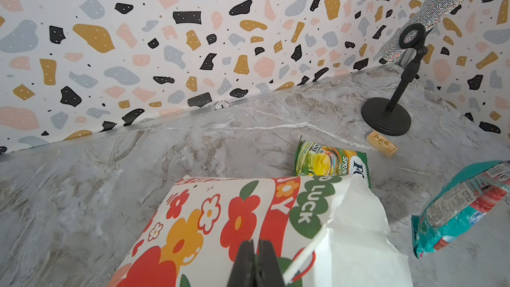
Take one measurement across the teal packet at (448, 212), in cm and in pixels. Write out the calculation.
Real span ≈ 13.2 cm
Opposite edges: (412, 244), (509, 161)
Span in the image = √((509 - 412)² + (244 - 161)²) = 128 px
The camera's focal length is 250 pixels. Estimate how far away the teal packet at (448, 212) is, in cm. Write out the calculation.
Depth = focal length × real span / span in the image = 250 × 13.2 / 128 = 25.8 cm
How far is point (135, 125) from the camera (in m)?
0.56
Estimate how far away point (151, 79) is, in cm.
52.3
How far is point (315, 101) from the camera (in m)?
0.65
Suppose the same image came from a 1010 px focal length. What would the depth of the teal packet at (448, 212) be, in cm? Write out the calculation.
Depth = focal length × real span / span in the image = 1010 × 13.2 / 128 = 104.2 cm
